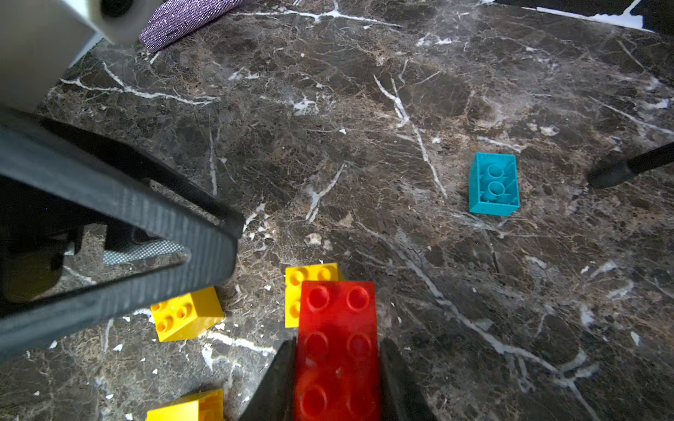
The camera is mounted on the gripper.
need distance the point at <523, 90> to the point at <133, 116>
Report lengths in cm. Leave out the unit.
48.2
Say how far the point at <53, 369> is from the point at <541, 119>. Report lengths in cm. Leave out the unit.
52.4
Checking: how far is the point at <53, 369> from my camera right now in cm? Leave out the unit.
21.6
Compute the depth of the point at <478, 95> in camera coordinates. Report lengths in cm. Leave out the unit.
26.5
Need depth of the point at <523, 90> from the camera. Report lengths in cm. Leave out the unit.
26.0
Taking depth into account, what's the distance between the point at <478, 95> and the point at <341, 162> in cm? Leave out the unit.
17.0
